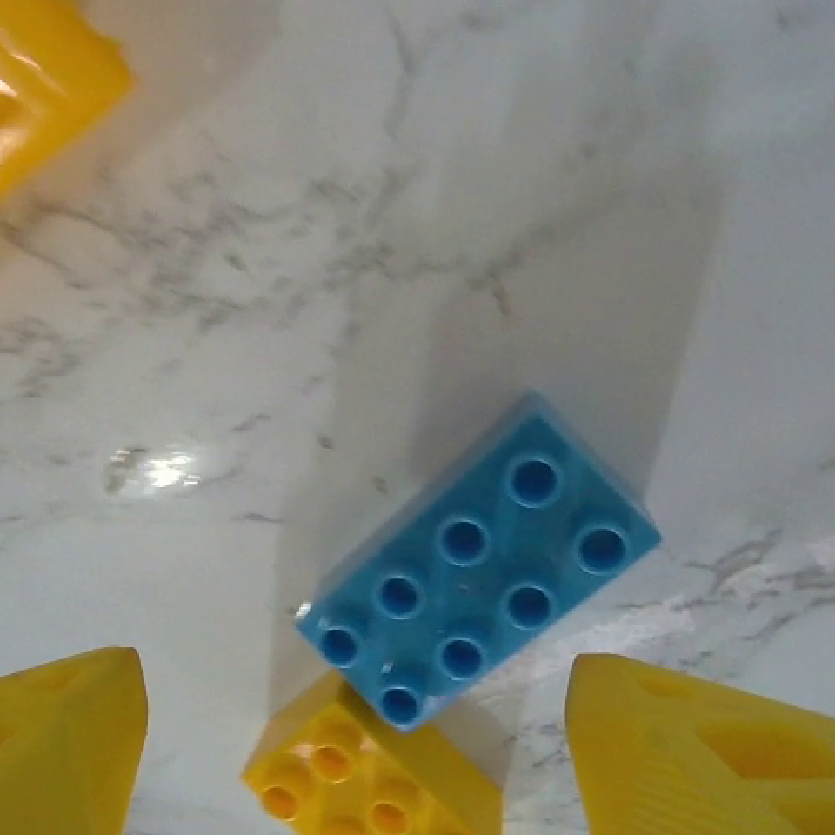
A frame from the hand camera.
Prompt: lateral offset of the small yellow brick at x=371, y=783 from the gripper fingers, in millimeters?
Response: Right by 3 millimetres

Prompt: Along the tool's pointing axis, how far past the tip is the small yellow brick at x=371, y=783, in millimeters?
Response: Around 25 millimetres

Prompt: Please tell me how far I should go up or down in the tool frame to center on the small yellow brick at x=371, y=783. Give it in millimeters.
Response: Down by 52 millimetres

Prompt: Which way to the blue brick at x=479, y=561 from the tool tip, left or right?
Response: Right

Prompt: What is the forward (approach-axis) distance from the jaw tips to the blue brick at x=479, y=561, in millimeters?
Response: Around 27 millimetres

